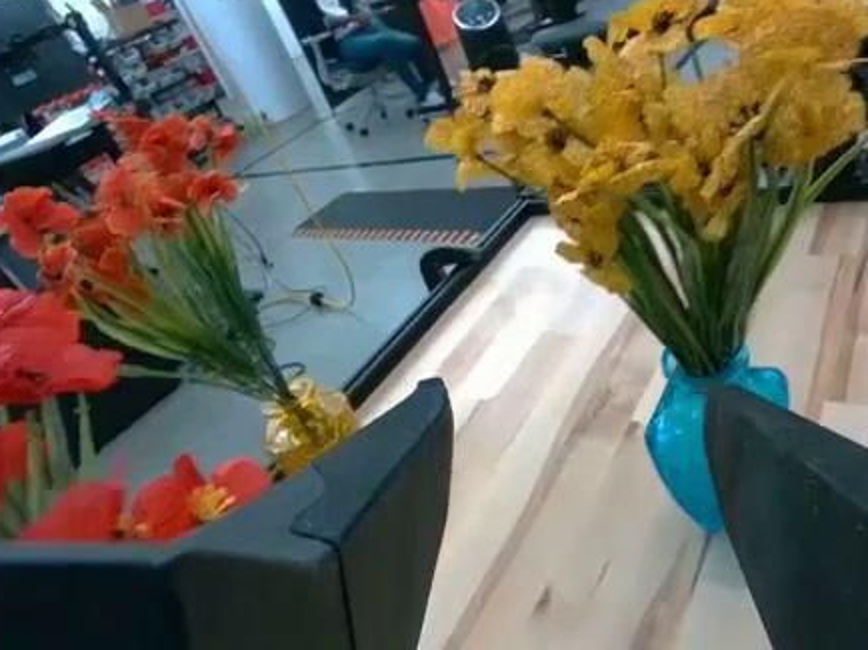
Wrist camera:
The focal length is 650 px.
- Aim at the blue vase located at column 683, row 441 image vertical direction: Down
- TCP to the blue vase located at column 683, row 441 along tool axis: 20.8 cm
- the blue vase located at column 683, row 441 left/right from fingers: Right by 7.7 cm
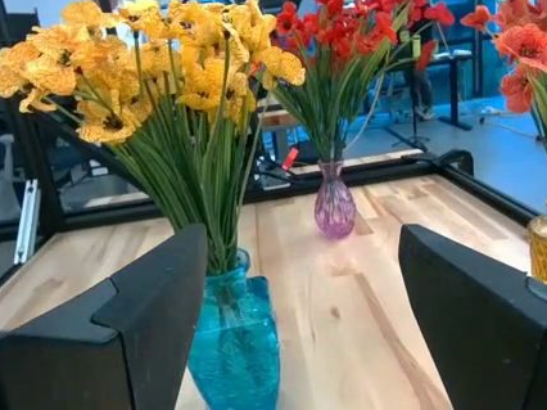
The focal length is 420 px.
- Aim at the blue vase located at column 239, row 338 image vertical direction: Down
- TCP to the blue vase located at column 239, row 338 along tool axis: 13.3 cm
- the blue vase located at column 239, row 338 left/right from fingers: Left by 3.4 cm
